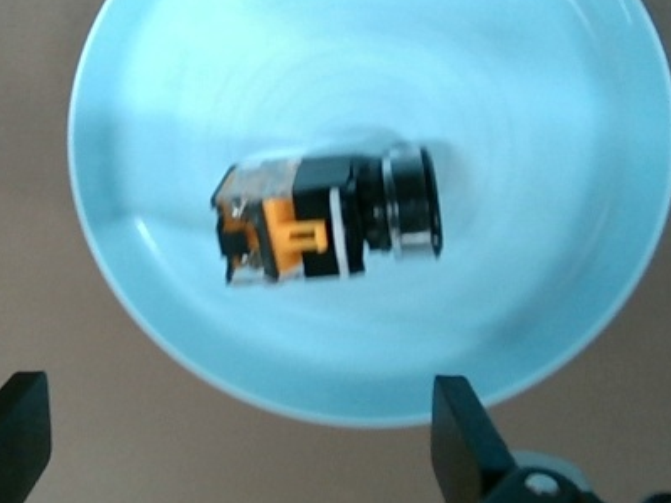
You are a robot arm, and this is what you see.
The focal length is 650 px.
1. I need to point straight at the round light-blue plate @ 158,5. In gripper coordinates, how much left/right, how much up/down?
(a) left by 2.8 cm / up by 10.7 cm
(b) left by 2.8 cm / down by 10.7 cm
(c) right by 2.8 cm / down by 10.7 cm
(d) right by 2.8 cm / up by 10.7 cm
a
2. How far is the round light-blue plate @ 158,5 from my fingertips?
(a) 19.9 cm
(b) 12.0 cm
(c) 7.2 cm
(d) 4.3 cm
b
